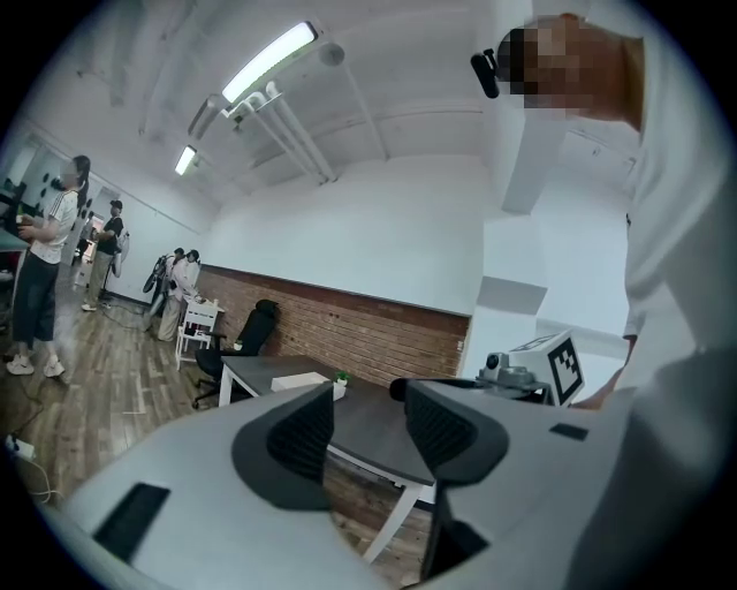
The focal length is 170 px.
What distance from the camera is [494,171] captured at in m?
1.037

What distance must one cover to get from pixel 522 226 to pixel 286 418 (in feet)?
4.547

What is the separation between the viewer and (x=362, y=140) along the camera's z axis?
1.590 metres

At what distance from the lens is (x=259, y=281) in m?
2.121

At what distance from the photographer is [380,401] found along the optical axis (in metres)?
0.963

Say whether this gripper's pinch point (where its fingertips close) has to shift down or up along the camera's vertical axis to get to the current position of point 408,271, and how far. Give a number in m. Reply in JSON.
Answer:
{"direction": "up", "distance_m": 0.242}

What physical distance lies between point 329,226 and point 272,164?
5.978ft

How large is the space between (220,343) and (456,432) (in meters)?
3.233

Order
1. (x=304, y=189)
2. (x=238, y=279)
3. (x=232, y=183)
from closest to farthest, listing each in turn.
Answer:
(x=304, y=189)
(x=238, y=279)
(x=232, y=183)

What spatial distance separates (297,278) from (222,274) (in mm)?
2258

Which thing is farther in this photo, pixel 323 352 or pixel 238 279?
pixel 238 279

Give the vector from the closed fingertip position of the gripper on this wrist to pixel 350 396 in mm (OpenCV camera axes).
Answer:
(-124, 534, 815)

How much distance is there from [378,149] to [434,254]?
1.420m

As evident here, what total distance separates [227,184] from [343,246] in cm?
354.6

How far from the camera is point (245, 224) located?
99.78 inches

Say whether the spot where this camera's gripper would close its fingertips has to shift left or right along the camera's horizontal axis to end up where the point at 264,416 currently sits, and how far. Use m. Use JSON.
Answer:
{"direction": "left", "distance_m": 0.054}

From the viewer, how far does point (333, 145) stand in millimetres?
1728

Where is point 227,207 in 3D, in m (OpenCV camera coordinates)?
(-3.557, -2.195, 3.322)

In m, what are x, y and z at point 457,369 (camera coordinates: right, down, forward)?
(0.614, 0.517, 1.099)

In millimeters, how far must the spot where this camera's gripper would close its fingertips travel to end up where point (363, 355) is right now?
1336

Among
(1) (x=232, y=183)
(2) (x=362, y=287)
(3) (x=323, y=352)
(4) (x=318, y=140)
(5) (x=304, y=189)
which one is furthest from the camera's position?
(1) (x=232, y=183)

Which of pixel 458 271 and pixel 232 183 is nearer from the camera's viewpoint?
pixel 458 271

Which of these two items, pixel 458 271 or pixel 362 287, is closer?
pixel 458 271

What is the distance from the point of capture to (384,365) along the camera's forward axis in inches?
50.93

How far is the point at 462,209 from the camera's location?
126.2 centimetres

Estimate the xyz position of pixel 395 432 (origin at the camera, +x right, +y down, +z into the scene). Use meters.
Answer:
(0.110, 0.603, 0.647)

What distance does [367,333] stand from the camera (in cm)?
141.0
